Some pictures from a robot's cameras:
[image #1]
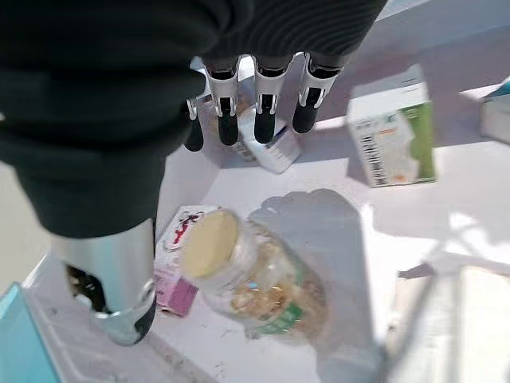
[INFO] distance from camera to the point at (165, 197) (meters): 0.30
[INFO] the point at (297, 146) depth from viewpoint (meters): 0.27
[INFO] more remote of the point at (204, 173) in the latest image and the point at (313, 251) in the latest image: point at (204, 173) in the latest image
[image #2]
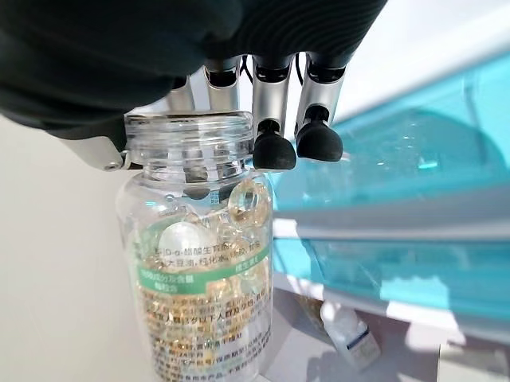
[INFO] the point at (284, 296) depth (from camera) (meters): 0.37
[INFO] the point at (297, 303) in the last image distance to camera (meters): 0.38
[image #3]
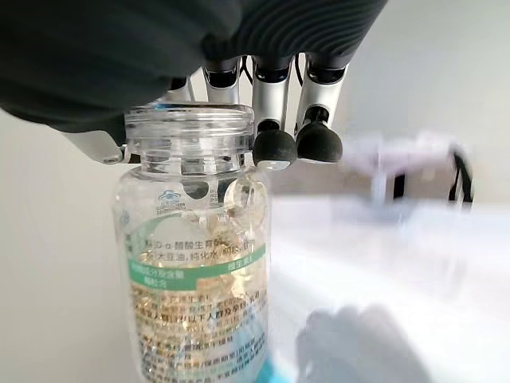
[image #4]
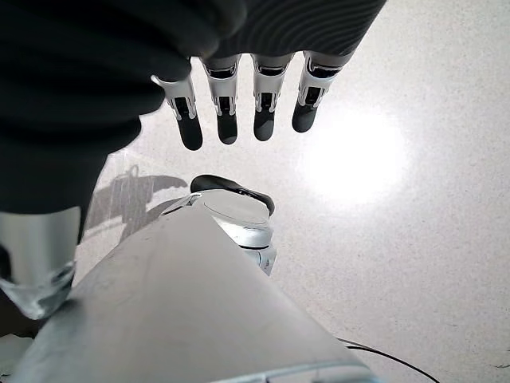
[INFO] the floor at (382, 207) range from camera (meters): 0.62
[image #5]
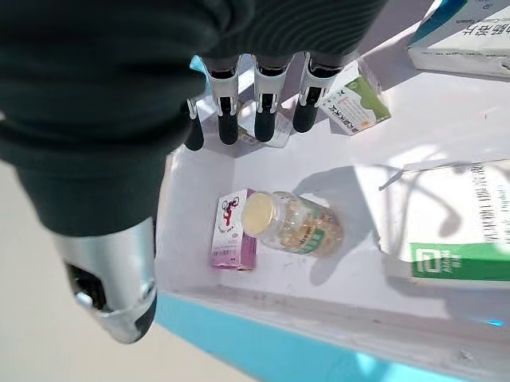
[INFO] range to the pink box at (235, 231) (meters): 0.34
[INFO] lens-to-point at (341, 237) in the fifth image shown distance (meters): 0.24
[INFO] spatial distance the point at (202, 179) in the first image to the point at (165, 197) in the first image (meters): 0.05
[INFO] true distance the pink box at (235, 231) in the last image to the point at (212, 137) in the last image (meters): 0.16
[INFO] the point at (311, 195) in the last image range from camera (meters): 0.28
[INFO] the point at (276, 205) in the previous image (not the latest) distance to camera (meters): 0.61
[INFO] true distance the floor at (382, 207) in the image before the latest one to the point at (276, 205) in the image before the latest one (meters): 0.26
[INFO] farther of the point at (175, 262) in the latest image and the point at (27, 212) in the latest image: point at (27, 212) in the latest image
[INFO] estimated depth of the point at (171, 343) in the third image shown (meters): 0.08
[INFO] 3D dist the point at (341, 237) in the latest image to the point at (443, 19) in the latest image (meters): 0.20
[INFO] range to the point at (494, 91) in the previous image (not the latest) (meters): 0.60
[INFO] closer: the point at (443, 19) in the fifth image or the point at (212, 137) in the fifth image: point at (443, 19) in the fifth image
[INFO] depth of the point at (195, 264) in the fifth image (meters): 0.35
